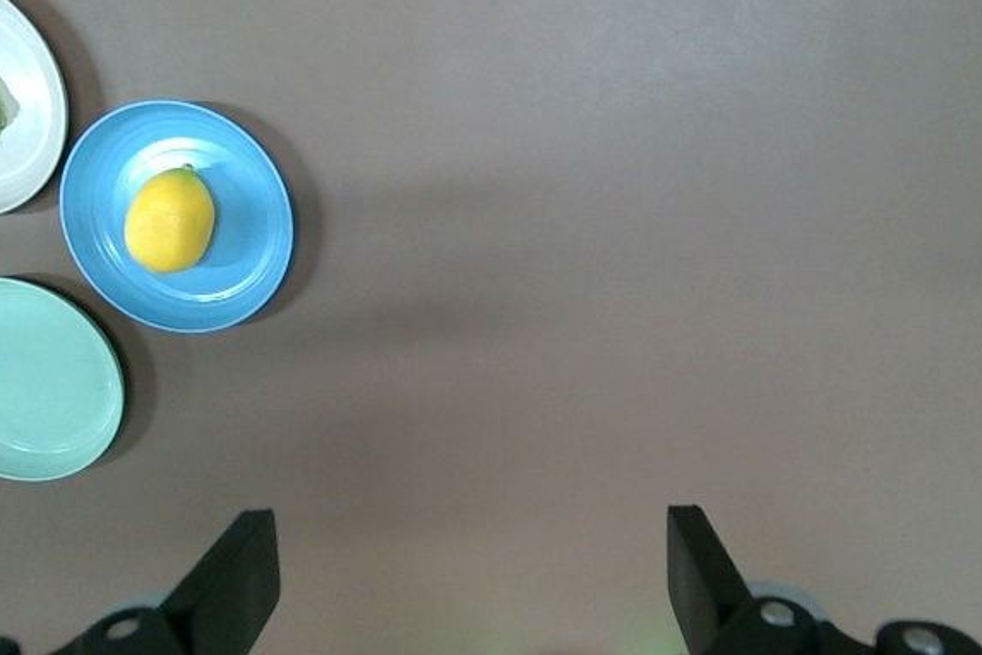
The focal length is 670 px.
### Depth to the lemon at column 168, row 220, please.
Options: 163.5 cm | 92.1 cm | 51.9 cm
51.9 cm

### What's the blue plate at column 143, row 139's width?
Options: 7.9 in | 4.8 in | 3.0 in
7.9 in

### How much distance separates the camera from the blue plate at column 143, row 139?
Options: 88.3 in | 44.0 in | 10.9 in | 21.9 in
21.9 in

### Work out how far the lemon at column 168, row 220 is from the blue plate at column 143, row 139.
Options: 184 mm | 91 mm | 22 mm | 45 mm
91 mm

